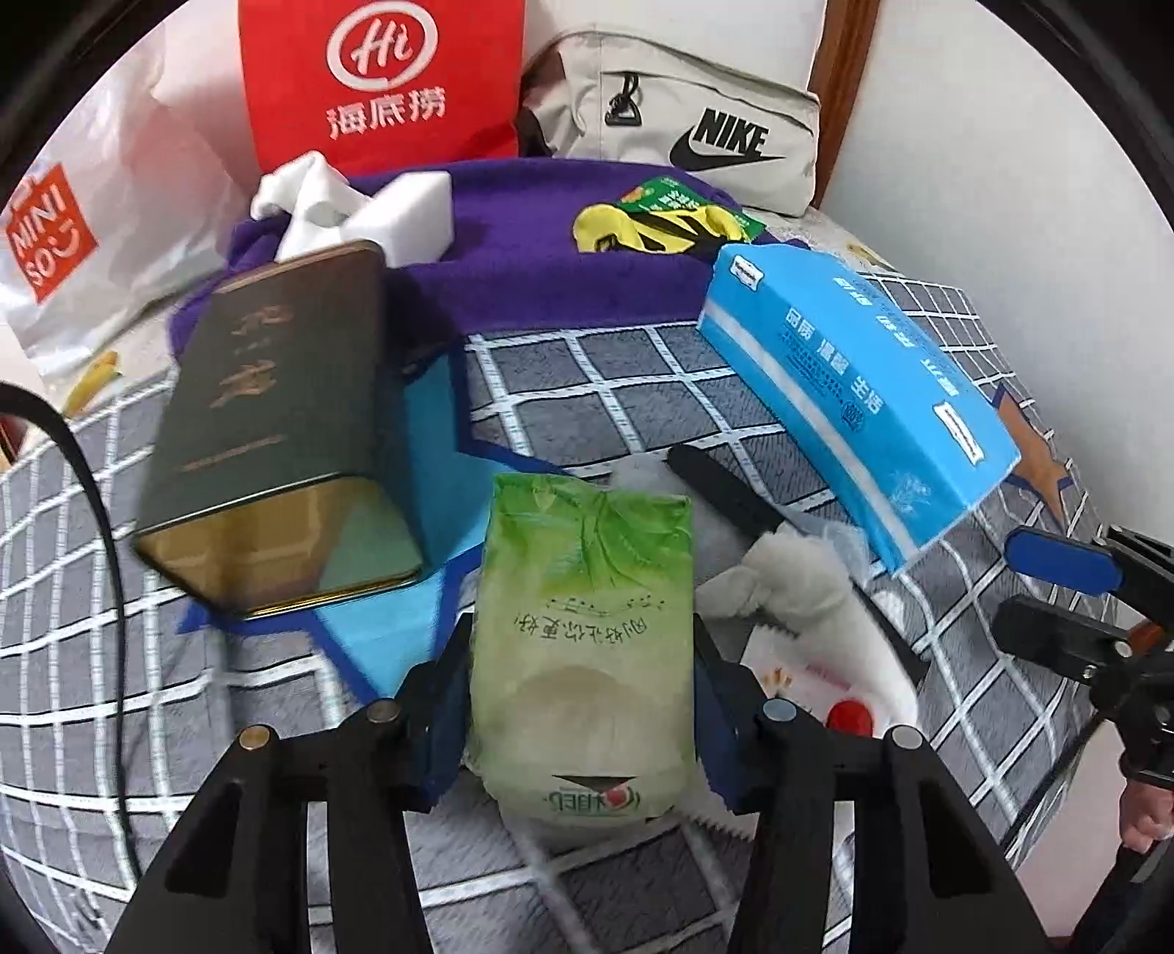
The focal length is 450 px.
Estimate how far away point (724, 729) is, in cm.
7.4
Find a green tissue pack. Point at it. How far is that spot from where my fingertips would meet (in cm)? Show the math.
Where the fingertips would meet: pixel (578, 627), depth ≈ 13.1 cm
Green tissue pack: pixel (584, 646), depth ≈ 9.2 cm
Forward = object depth − fingertip depth = 9.2 − 13.1 = -3.9 cm
Right of the fingertips ≈ 0.1 cm
Down from the fingertips ≈ -0.6 cm
Straight-line distance = √(forward² + right² + down²) = √((-3.9)² + 0.1² + (-0.6)²) = 3.9 cm
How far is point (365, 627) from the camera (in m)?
0.13
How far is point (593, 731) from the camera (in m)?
0.08
